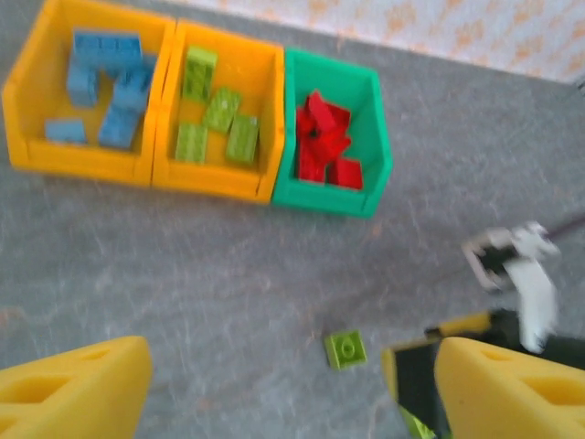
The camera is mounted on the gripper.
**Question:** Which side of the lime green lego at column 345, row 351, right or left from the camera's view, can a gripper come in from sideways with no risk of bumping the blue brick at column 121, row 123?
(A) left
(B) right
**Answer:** (B)

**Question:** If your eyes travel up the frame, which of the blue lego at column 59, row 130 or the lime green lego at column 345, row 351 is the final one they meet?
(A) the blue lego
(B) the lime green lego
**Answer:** (A)

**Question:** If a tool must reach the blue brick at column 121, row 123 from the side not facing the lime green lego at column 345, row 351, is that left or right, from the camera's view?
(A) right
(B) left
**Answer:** (B)

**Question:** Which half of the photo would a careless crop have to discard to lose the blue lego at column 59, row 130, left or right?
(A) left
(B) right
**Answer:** (A)

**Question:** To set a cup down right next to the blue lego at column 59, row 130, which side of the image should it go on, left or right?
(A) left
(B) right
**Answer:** (A)

